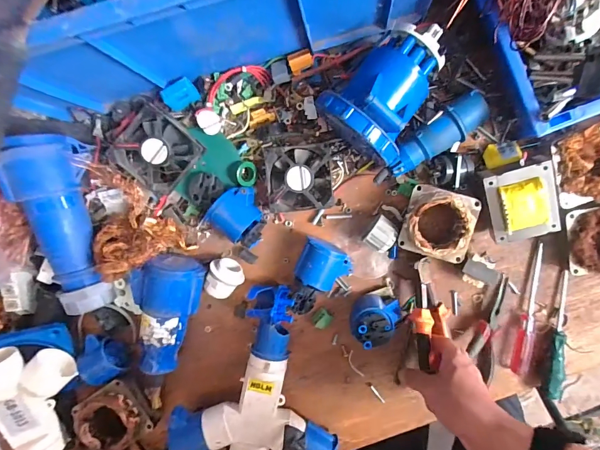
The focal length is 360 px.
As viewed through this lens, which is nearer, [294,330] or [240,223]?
[240,223]

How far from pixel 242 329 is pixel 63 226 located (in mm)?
246

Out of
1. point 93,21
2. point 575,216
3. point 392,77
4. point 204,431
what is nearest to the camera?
point 93,21

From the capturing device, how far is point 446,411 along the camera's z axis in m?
0.327

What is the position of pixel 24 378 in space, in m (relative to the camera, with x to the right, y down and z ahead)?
(-0.314, 0.177, 0.450)

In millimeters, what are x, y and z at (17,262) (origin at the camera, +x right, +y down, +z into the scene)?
(-331, 44, 464)

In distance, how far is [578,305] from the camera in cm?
44.0

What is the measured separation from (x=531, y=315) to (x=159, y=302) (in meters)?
0.466

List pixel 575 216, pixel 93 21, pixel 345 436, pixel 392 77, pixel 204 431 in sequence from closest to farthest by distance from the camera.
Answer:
1. pixel 93 21
2. pixel 392 77
3. pixel 575 216
4. pixel 204 431
5. pixel 345 436

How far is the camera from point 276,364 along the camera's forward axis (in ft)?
1.490

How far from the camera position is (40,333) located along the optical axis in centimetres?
47.7

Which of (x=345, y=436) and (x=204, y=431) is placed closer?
(x=204, y=431)

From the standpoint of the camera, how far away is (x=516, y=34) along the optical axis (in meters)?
0.314

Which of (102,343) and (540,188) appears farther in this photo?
(102,343)

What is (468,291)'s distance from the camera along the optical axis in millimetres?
455

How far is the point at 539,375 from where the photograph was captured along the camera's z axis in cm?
44.5

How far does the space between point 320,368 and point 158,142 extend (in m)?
0.359

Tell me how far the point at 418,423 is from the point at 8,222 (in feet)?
1.840

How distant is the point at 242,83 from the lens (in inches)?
17.97

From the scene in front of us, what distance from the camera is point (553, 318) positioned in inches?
17.37

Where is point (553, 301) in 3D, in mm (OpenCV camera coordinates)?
(336, 102, 441)

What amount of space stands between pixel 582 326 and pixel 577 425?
1036mm
